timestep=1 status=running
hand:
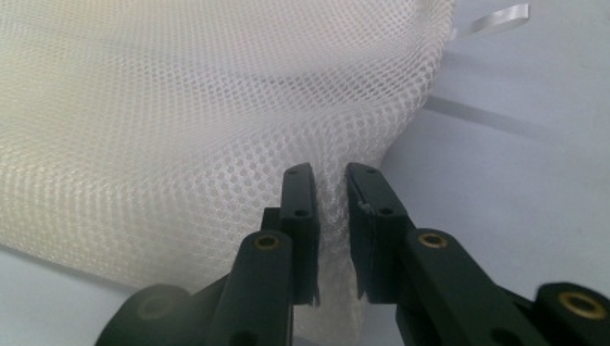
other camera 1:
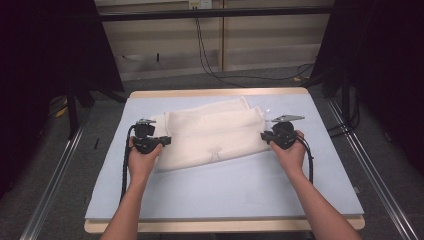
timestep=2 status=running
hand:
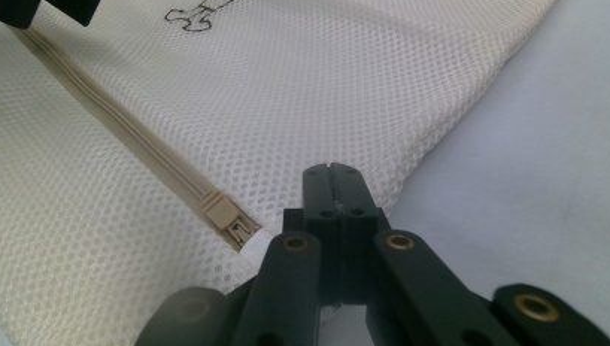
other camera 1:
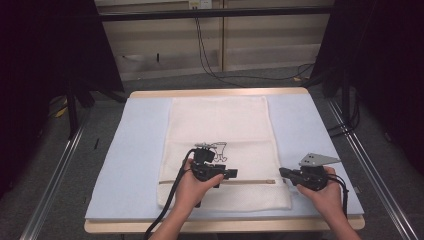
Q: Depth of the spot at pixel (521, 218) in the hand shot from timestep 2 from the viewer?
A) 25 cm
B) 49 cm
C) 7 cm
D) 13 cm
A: D)
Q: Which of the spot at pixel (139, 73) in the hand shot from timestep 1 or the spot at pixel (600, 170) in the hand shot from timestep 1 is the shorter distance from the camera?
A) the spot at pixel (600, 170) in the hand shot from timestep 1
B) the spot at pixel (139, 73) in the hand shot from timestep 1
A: A)
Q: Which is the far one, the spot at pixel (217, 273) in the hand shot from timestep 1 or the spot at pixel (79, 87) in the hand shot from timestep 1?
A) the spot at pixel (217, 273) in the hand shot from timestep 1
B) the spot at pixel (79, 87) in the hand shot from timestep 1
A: B)
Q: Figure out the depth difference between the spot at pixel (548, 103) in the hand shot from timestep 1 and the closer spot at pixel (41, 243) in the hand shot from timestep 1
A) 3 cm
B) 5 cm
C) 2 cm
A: B)
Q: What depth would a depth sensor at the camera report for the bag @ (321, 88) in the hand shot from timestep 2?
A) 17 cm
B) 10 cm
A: A)
